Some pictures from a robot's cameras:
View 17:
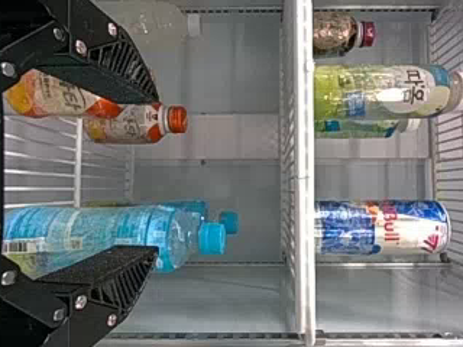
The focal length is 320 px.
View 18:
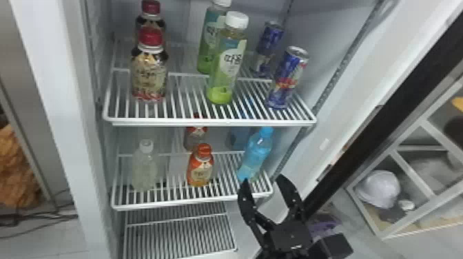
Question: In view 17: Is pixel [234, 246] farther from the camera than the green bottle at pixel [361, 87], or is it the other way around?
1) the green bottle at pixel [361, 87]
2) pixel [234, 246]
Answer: 2

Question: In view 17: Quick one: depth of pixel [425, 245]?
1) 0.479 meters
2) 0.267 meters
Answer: 2

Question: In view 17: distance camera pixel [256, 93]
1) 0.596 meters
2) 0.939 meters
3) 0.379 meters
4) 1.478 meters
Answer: 1

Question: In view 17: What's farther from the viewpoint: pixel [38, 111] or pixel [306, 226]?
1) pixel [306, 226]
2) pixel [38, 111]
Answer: 2

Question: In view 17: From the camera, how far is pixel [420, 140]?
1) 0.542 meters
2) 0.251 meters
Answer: 1

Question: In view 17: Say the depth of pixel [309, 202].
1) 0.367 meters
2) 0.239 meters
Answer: 2

